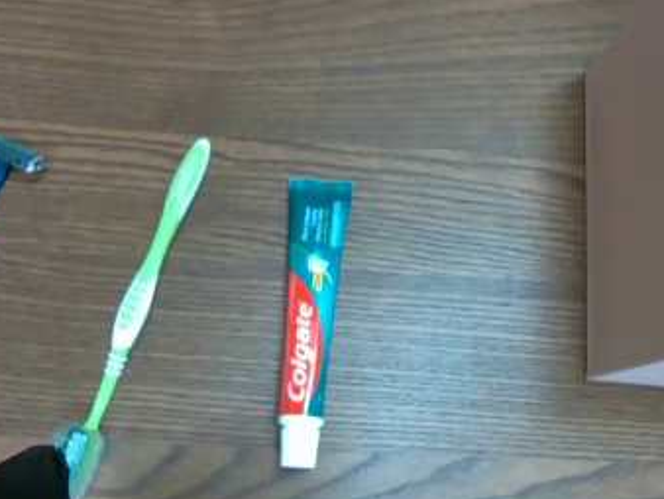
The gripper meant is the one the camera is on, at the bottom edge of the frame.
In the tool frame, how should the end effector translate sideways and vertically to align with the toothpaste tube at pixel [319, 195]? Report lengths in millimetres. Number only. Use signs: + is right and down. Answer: [-34, 48]
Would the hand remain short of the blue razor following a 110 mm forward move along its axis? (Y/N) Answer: Y
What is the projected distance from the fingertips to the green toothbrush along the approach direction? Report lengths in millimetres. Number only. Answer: 152
